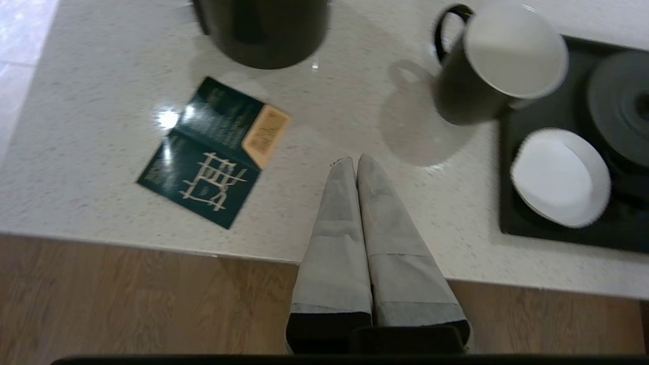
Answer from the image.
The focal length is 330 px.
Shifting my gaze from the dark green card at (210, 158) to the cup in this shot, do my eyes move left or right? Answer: right
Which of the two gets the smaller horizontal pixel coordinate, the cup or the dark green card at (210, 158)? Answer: the dark green card
